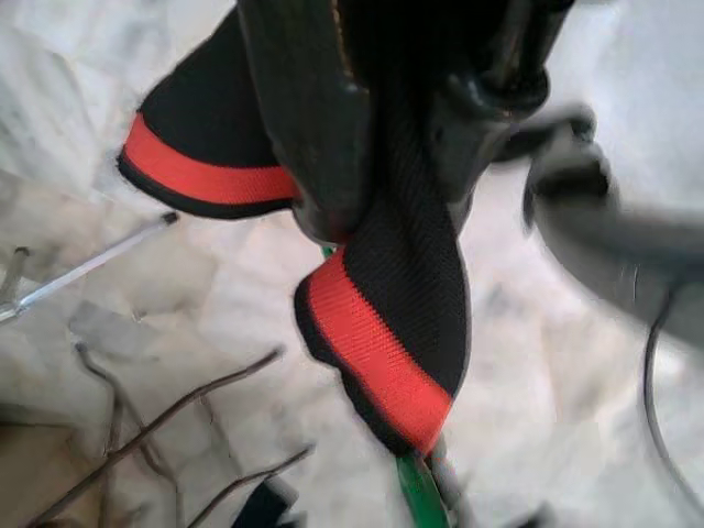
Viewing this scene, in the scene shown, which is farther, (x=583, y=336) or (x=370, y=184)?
(x=583, y=336)

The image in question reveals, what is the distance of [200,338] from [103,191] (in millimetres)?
428

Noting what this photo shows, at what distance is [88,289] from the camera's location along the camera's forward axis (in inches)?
43.65

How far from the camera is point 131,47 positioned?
82.9 centimetres

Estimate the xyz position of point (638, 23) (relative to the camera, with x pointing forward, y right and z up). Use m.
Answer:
(0.699, 0.465, 0.404)

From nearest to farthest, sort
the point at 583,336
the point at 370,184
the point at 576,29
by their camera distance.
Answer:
1. the point at 370,184
2. the point at 576,29
3. the point at 583,336

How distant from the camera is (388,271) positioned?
0.073 meters

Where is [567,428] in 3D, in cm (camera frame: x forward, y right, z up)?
(113.9, 56.7, -41.3)

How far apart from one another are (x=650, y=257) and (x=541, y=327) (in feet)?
2.337

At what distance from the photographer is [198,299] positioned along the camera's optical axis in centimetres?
108.2

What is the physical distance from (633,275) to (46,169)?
1125 mm

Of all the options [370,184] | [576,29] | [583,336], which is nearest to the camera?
[370,184]

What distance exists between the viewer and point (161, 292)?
3.551ft

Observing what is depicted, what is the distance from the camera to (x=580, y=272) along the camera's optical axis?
402mm

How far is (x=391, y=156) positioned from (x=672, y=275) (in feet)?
1.069

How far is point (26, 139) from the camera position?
940 mm

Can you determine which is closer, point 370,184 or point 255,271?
point 370,184

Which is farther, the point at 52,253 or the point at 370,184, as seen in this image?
the point at 52,253

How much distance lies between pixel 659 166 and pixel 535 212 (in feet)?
1.646

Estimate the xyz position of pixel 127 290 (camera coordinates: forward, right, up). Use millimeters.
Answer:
(1095, -569, -48)

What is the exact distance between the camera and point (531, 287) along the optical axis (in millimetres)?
946

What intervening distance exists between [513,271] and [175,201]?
2.965ft

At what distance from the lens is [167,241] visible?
100.7 cm
